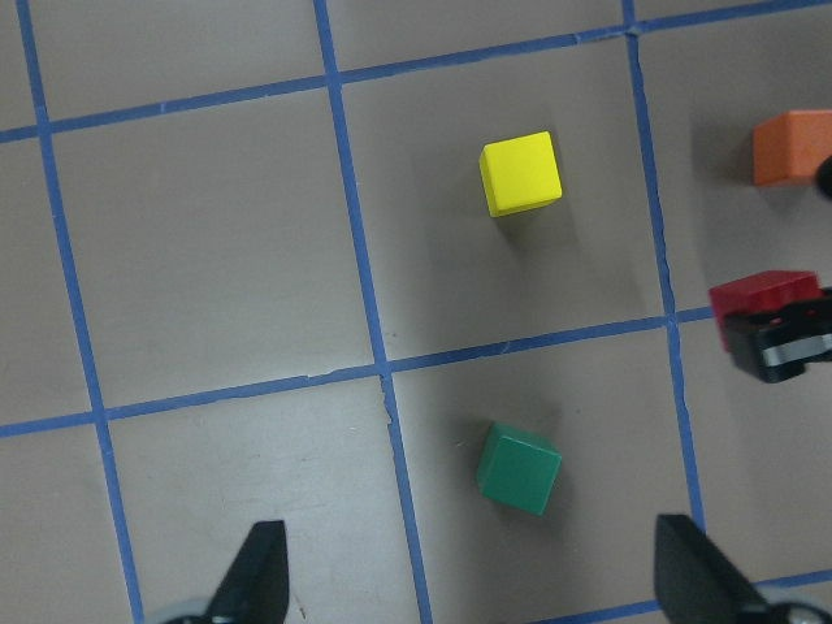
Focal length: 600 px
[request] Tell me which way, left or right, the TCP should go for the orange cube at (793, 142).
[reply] right
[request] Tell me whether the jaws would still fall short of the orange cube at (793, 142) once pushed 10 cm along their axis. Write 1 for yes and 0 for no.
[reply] 1
